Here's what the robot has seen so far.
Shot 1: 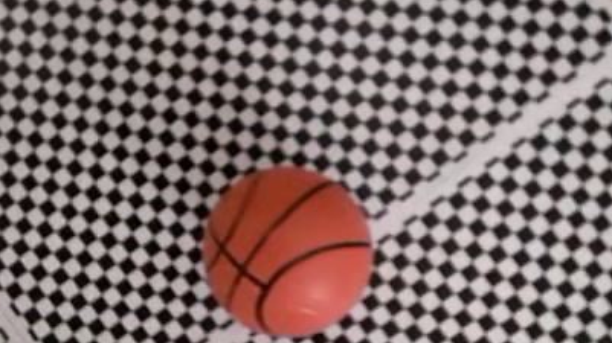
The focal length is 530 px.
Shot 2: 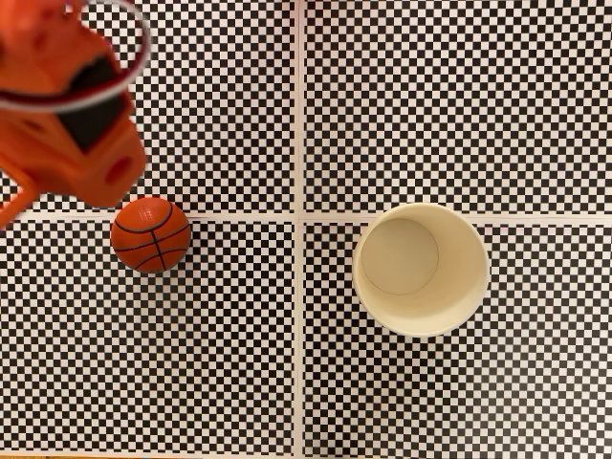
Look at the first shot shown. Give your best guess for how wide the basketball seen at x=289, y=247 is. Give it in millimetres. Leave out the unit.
58
